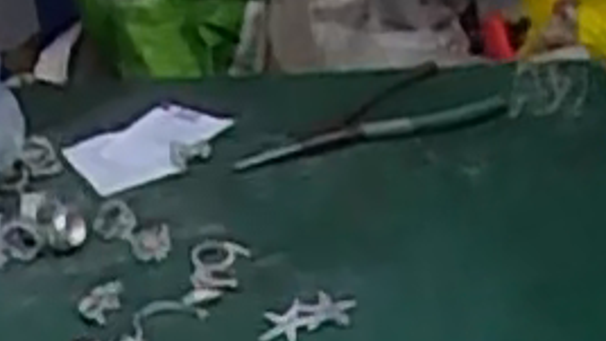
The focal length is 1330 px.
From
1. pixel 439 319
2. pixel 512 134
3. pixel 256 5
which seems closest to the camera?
pixel 439 319

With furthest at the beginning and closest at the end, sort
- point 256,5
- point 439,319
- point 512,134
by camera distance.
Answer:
point 256,5
point 512,134
point 439,319

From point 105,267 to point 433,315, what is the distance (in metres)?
0.183

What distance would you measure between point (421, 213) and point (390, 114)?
0.365ft

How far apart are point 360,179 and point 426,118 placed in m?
0.070

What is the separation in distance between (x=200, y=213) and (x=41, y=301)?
98 mm

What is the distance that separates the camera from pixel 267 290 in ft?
2.303

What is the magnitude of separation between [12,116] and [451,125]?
0.265 meters

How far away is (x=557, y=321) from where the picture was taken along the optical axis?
0.644 metres

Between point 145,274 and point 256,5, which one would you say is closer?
point 145,274

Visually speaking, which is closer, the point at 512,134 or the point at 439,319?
the point at 439,319

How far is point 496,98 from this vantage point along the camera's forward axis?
83.9cm

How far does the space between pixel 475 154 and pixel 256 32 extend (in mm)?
1047

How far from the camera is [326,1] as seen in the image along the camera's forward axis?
1579 mm

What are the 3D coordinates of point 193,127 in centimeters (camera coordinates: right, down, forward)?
(-7.0, -2.8, 86.1)

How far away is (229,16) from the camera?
1764mm

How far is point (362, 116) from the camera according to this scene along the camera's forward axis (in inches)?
33.17

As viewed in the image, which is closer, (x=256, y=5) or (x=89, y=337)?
(x=89, y=337)

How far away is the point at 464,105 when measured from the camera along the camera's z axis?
84.2cm

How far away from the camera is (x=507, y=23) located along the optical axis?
6.008 feet

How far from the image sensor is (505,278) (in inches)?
26.44

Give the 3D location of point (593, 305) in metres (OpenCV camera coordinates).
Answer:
(0.145, 0.068, 0.653)

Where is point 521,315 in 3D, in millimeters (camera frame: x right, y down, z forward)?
(107, 72, 649)
